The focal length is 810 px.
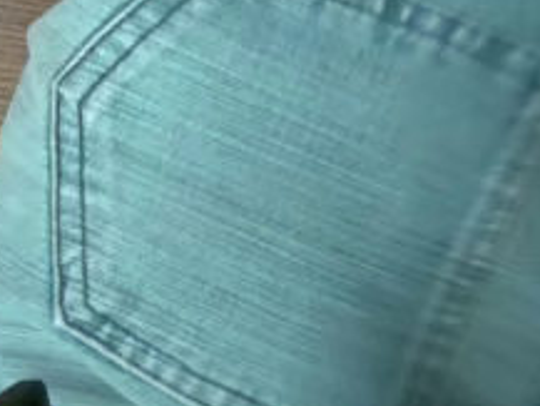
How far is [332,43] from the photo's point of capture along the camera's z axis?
0.276 meters

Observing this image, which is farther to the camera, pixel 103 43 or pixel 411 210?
pixel 411 210

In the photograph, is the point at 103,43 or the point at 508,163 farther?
the point at 508,163

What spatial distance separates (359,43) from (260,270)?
8.6 centimetres

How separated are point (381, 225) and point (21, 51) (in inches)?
5.34

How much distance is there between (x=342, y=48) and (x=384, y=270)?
0.264 feet

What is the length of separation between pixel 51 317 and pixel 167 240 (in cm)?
4.7

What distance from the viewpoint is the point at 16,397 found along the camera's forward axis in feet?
0.298

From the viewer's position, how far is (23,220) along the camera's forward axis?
0.901 feet

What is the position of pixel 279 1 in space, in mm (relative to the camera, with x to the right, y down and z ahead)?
(4, -69, 271)

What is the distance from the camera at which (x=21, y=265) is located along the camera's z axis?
0.910 ft

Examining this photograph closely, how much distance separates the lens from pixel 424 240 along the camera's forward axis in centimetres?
29.1

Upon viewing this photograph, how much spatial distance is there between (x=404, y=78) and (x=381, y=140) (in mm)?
23

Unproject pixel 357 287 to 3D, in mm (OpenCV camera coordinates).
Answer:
(32, 30, 292)

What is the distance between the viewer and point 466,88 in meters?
0.282

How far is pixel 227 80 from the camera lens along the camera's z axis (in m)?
0.274

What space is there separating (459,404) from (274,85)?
0.136 meters

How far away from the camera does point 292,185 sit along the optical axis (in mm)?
283

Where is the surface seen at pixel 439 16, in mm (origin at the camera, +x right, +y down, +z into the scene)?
(60, -66, 277)

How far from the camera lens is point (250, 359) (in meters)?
0.292
